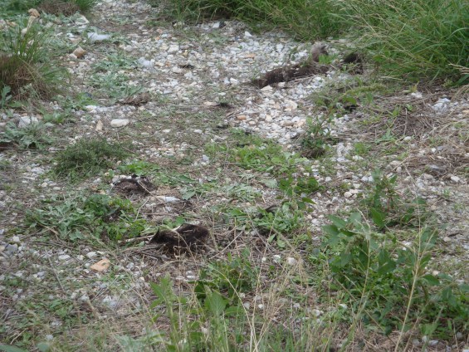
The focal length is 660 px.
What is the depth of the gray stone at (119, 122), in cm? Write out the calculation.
Opposite edges: (110, 123), (129, 123)
True span ≈ 12.9 cm
Span in the image = 129 − 110 = 19 px
Depth = focal length × true span / span in the image = 660 × 12.9 / 19 = 448.1 cm
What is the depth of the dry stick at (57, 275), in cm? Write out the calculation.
Opposite edges: (47, 256), (65, 295)
True span ≈ 19.5 cm
Span in the image = √((65 − 47)² + (295 − 256)²) = 43 px
Depth = focal length × true span / span in the image = 660 × 19.5 / 43 = 299.3 cm
